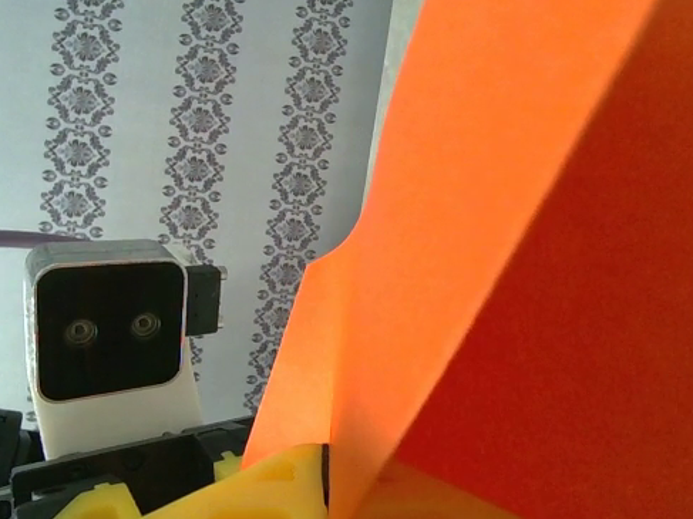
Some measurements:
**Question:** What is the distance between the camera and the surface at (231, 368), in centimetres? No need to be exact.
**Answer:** Around 74 cm

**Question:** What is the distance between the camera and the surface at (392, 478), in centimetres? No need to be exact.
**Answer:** Around 8 cm

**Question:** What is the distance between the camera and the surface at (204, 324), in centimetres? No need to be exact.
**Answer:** Around 18 cm

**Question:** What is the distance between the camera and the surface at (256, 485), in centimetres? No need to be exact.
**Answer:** Around 8 cm

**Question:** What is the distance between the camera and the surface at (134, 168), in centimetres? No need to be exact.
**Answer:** Around 66 cm

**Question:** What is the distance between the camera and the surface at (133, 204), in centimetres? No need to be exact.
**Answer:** Around 67 cm

